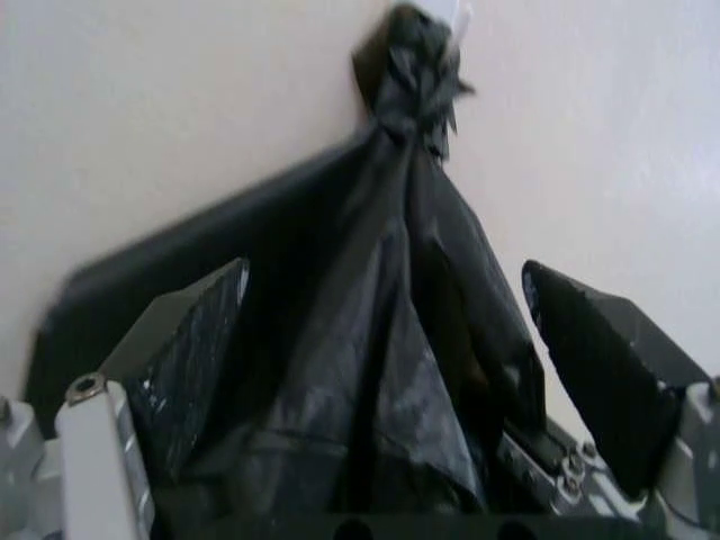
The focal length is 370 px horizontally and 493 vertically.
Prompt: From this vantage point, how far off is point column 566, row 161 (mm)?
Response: Depth: 371mm.

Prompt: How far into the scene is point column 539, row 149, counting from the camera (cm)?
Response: Depth: 34.1cm.

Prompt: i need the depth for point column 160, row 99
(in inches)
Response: The camera is 6.5in from point column 160, row 99.

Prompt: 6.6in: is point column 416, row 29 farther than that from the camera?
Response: Yes

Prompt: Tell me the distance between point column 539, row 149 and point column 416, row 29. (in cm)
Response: Just about 18.7cm.

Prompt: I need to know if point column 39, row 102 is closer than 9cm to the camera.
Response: No

